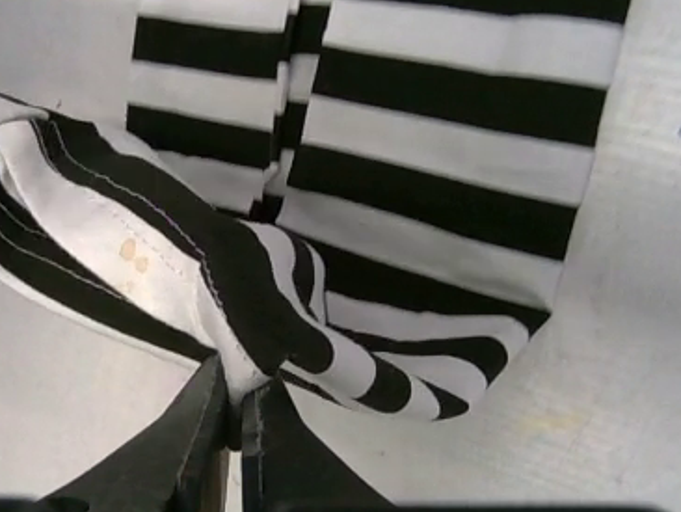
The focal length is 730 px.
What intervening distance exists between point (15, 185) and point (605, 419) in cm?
20.4

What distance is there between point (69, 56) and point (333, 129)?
5.81 inches

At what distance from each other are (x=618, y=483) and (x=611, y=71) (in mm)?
138

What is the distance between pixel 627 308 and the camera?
25.1 cm

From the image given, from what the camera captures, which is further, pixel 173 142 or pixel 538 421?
pixel 173 142

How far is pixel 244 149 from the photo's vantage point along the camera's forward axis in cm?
30.6

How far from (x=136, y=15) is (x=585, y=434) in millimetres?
256

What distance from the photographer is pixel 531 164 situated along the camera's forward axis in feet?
0.855

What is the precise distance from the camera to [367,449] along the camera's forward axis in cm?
29.5

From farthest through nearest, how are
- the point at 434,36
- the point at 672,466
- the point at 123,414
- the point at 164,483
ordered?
the point at 123,414 > the point at 434,36 > the point at 672,466 > the point at 164,483

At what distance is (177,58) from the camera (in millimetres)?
319

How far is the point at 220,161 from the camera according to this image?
312mm

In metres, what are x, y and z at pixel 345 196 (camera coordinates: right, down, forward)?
(0.001, -0.023, 0.290)

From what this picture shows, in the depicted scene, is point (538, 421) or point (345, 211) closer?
point (538, 421)

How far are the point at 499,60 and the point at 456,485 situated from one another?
0.515 feet

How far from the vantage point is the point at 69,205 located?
0.176m

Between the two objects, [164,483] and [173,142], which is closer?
[164,483]

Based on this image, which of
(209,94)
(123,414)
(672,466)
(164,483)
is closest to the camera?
(164,483)

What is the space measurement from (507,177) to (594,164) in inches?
1.13

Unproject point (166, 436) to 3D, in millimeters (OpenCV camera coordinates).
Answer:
(-24, 25, 96)

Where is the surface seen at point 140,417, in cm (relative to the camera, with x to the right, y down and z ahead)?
(-9.8, 7.9, 34.5)

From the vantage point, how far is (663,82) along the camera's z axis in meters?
0.243

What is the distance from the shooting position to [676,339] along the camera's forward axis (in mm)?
246
